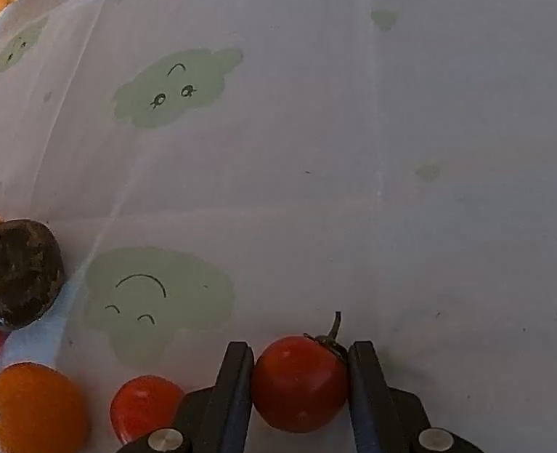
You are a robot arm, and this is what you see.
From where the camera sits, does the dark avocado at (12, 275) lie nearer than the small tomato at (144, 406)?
No

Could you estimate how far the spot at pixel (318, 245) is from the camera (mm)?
Looks like 137mm.

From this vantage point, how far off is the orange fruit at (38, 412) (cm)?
Depth: 12.0cm.

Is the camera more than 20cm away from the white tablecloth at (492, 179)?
No

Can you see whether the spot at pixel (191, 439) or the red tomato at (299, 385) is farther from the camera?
It would be the red tomato at (299, 385).

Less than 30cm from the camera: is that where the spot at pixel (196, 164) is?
Yes

